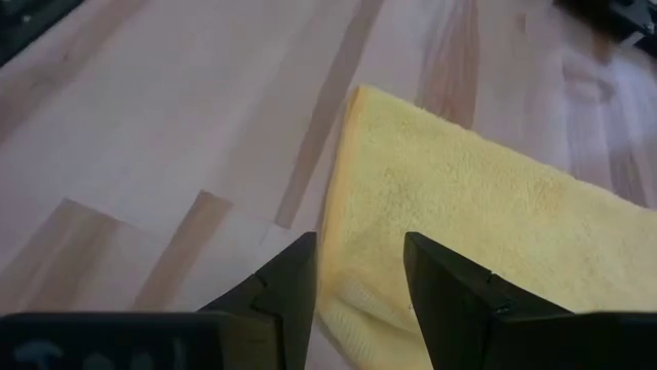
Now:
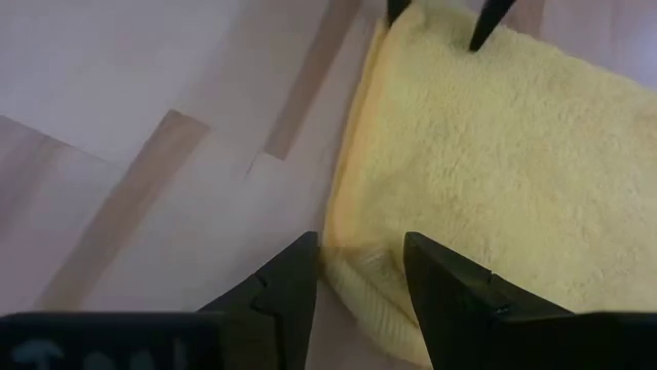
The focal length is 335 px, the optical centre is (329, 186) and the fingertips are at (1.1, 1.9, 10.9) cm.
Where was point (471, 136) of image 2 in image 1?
[419, 202]
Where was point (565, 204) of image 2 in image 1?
[488, 253]
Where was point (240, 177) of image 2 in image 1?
[256, 243]
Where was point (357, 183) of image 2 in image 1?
[336, 241]
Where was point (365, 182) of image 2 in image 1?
[343, 240]
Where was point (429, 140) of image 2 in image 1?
[389, 206]
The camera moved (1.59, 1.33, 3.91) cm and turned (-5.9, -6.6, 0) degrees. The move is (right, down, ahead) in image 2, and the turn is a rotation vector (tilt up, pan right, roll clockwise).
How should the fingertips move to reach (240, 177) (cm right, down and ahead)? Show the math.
Same point in image 1: (256, 243)
Lens distortion: small
Corrected for the turn = (256, 243) rotated by (5.9, 6.6, 0) degrees = (296, 207)
Shift in x = 296 - 240 = 56 px
Pixels from centre = 296 - 329 = -33 px
Depth = (focal length × move right - pixels from centre × move ahead) / shift = (335 × 1.59 - (-33) × 3.91) / 56 = (532.65 - (-129.03)) / 56 = 661.68 / 56 = 11.8 cm
Right of the camera = (x - centre x) × depth / focal length = (240 - 329) × 11.8 / 335 = -3.1 cm
Down from the camera = (y - centre y) × depth / focal length = (177 - 186) × 11.8 / 335 = -0.3 cm
From the fingertips = (right, down, depth) - fingertips = (-3.1, -0.3, 11.8) - (1.1, 1.9, 10.9) = (-4.2, -2.2, 0.9) cm
Is that point where the fingertips would close? no
